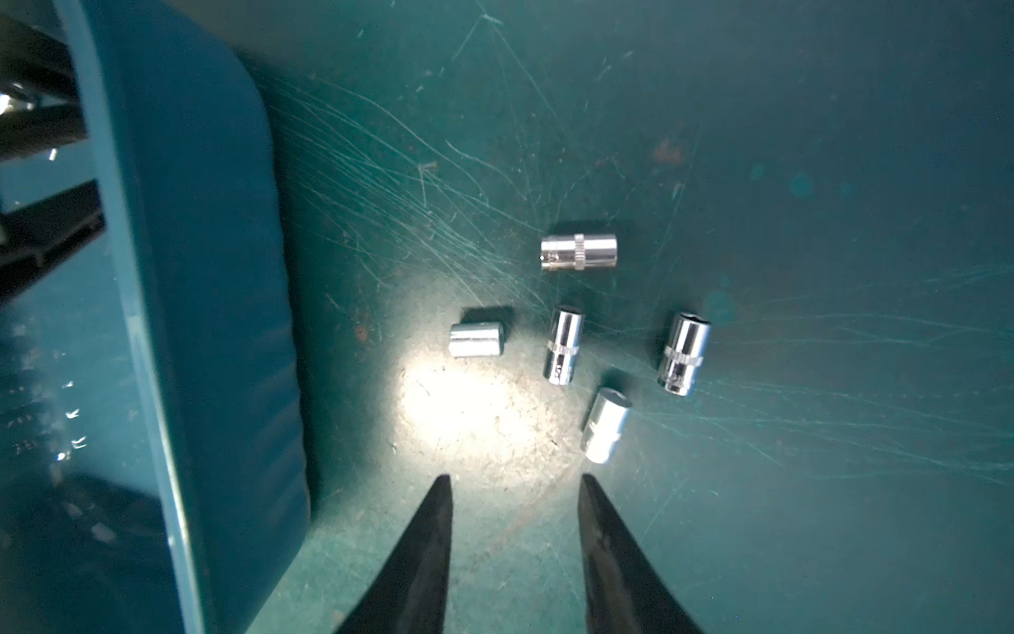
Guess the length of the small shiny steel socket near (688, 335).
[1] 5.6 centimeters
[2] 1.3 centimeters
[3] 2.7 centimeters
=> 3
